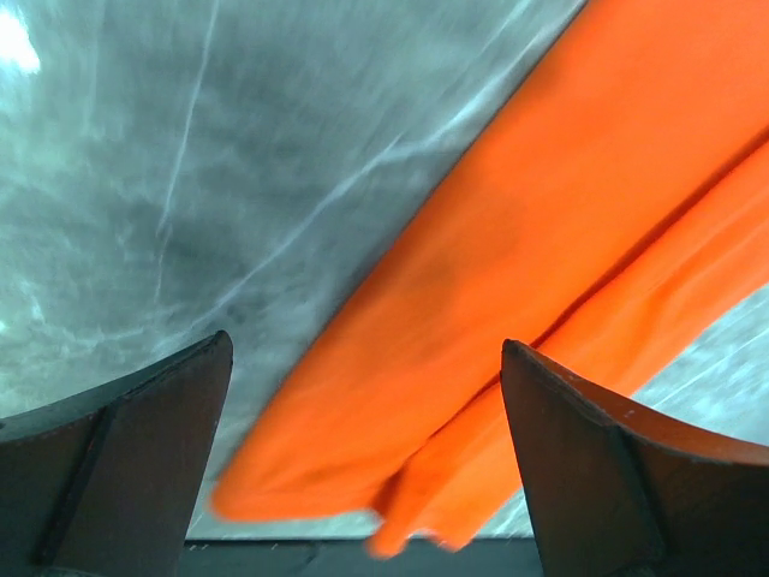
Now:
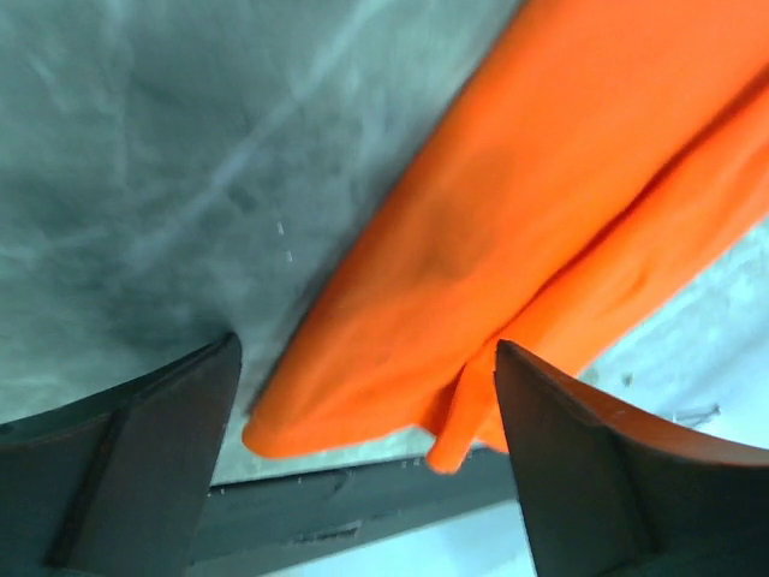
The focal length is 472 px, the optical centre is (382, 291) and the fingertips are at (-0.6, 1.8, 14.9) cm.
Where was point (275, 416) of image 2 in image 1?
[240, 482]
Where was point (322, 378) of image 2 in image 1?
[281, 453]
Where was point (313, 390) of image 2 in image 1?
[272, 462]
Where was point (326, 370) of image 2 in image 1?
[284, 447]
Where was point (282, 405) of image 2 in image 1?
[247, 473]
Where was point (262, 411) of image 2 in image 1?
[230, 477]
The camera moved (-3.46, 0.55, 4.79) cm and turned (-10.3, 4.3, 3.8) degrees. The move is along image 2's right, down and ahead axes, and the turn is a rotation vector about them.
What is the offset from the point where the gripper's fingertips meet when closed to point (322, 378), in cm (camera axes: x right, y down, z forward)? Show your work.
In image 1: (281, 453)
Lens distortion: small
With the camera's turn undone = (281, 453) rotated by (10.3, -4.3, -3.8) degrees = (257, 372)
Shift in x = 257 - 322 = -65 px
Pixels from centre = 257 - 382 = -125 px
Depth = (focal length * move right - pixels from centre * move ahead) / shift = (472 * (-3.46) - (-125) * 4.79) / (-65) = (-1633.12 - (-598.75)) / (-65) = -1034.37 / (-65) = 15.9 cm
Right of the camera = (x - centre x) * depth / focal length = (322 - 382) * 15.9 / 472 = -2.0 cm
Down from the camera = (y - centre y) * depth / focal length = (378 - 291) * 15.9 / 472 = 2.9 cm
From the fingertips = (right, down, depth) - fingertips = (-2.0, 2.9, 15.9) - (-0.6, 1.8, 14.9) = (-1.4, 1.1, 1.0) cm
Would the fingertips close on that exact spot? maybe
